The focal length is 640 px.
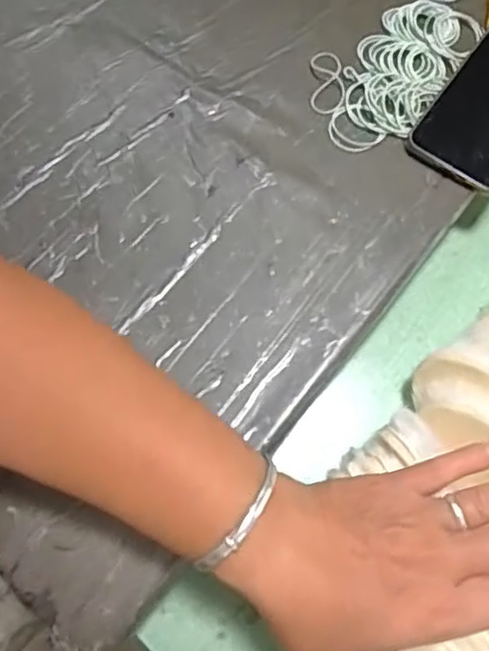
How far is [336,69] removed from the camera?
475 mm

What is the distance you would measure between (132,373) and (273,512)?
0.296ft

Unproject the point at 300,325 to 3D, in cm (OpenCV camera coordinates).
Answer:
(3.6, -0.2, 41.6)

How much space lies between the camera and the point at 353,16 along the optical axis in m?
0.49

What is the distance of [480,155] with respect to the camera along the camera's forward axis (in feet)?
1.44

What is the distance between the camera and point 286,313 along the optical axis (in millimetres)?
421

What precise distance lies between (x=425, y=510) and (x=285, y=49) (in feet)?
1.15

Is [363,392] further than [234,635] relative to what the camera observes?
Yes

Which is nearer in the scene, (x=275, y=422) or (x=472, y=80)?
(x=275, y=422)

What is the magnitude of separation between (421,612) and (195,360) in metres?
0.18

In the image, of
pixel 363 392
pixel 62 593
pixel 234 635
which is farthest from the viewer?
pixel 363 392

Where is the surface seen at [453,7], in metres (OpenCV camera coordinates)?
(0.174, -0.265, 0.493)

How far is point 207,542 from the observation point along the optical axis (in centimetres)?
30.2

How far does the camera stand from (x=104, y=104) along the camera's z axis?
1.555 feet

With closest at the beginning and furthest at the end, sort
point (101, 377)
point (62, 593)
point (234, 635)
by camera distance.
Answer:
1. point (101, 377)
2. point (62, 593)
3. point (234, 635)

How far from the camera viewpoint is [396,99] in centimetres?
45.8

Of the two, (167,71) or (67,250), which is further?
(167,71)

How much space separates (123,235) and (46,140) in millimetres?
104

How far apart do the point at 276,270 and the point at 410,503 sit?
16.9cm

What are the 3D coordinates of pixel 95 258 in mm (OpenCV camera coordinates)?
(-102, -47, 437)

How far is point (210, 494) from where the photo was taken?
30.0 cm

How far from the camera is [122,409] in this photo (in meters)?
0.30

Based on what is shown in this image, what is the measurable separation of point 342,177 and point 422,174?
5.8 centimetres
